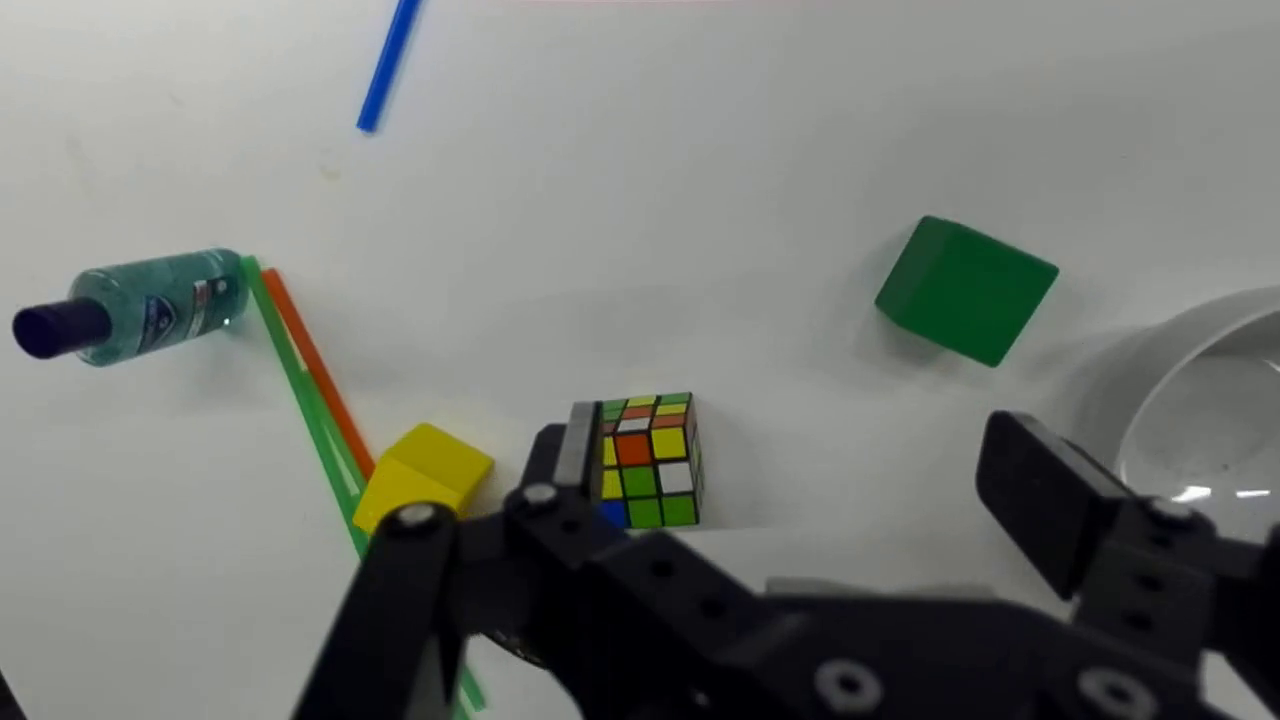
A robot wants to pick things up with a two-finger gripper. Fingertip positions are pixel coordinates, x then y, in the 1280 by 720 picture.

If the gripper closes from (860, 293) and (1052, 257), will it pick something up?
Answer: Yes

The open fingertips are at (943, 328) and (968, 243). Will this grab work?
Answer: No

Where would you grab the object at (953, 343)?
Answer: [[911, 369], [1003, 199]]

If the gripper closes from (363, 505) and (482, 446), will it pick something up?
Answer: Yes

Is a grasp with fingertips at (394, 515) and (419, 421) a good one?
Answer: Yes

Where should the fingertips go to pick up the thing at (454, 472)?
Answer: [[371, 453], [492, 490]]

